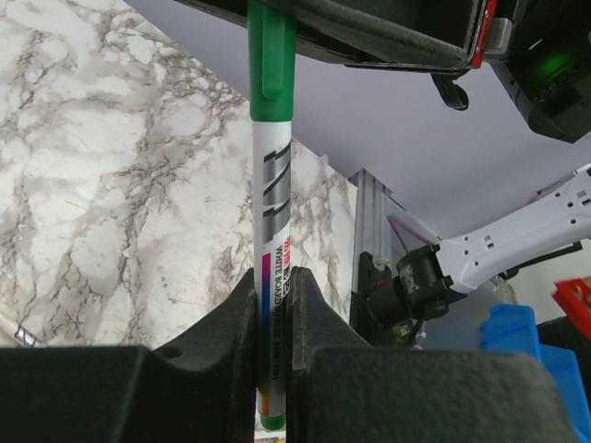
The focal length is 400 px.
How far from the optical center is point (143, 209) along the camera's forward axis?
43.9 centimetres

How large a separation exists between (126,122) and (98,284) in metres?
0.214

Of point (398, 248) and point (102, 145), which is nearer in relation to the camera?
point (102, 145)

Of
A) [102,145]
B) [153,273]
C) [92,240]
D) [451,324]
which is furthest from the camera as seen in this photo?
[451,324]

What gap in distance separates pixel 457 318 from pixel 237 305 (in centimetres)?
77.1

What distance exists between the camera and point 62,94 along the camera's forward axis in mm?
443

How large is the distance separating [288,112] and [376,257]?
2.016ft

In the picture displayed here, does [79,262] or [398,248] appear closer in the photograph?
[79,262]

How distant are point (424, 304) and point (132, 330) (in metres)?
0.353

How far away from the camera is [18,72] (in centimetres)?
42.0

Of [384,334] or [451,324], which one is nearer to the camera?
[384,334]

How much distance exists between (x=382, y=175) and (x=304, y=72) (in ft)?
0.880

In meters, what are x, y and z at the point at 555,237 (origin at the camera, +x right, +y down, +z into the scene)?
(0.278, 0.017, 0.423)

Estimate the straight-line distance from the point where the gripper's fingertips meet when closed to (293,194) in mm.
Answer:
487

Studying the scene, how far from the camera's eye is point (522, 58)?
0.225m

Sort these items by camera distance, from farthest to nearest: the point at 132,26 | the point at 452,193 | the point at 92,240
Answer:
the point at 452,193 → the point at 132,26 → the point at 92,240

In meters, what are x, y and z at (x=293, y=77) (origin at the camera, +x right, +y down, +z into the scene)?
(-0.001, -0.033, 0.092)

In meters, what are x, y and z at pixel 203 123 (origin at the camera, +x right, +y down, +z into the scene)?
(-0.132, -0.141, 0.577)

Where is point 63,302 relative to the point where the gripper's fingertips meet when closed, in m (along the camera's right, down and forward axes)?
(-0.192, 0.049, 0.191)

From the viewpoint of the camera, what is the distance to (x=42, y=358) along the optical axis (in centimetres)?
3.3

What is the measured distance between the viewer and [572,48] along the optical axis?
0.674ft

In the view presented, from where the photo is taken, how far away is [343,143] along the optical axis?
0.771 metres

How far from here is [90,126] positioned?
44.6 cm

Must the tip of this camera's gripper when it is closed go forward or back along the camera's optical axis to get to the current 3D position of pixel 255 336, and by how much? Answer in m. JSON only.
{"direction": "back", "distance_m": 0.061}

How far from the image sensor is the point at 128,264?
15.59 inches

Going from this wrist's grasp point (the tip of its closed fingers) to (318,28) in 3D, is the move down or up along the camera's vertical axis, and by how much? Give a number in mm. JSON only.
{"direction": "up", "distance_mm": 66}

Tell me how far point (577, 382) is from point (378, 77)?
65.4 centimetres
